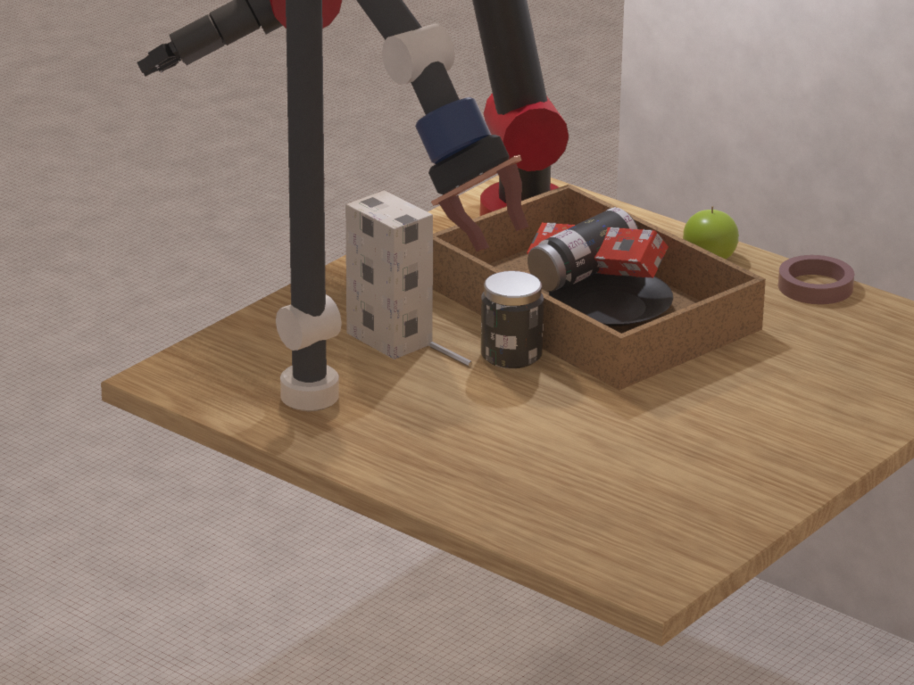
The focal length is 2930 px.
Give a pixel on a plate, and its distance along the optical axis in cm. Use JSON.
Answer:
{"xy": [617, 298], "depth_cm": 392.4}

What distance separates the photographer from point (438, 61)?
128.52 inches

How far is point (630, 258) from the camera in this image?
151.78 inches

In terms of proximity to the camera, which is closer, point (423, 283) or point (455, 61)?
point (423, 283)

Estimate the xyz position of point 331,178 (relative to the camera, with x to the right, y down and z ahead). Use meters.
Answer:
(-0.257, -0.336, 6.012)

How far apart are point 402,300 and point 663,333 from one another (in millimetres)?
337

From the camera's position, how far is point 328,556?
4.74 m

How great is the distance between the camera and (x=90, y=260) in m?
5.67

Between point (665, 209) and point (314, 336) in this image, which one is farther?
point (665, 209)

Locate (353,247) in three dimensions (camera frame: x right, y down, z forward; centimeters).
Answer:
(-13.3, -12.2, 376.9)

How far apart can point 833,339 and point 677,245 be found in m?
0.25

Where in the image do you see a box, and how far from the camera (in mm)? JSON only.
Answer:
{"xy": [389, 274], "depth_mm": 3728}

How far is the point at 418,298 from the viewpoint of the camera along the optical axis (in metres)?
3.77

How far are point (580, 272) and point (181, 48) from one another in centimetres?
60.4

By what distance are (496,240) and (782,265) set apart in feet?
1.28

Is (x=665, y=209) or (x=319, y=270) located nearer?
(x=319, y=270)

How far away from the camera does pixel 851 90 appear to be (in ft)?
13.85

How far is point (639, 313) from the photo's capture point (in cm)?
388.5

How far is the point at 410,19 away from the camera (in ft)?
10.75
